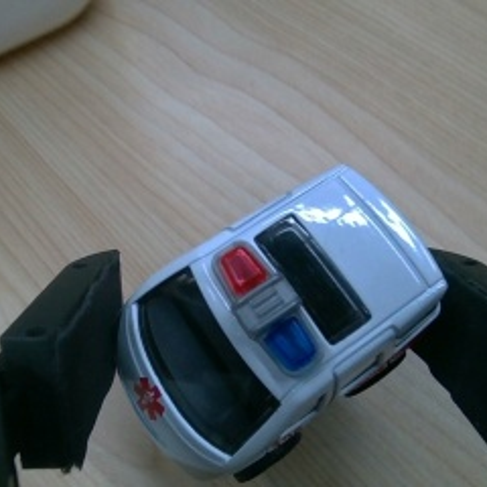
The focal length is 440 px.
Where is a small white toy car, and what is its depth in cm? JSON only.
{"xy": [285, 325], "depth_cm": 7.4}
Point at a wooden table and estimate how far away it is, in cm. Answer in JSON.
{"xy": [447, 112], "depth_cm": 17.0}
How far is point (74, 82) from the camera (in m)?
0.178
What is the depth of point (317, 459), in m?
0.126
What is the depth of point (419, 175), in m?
0.160
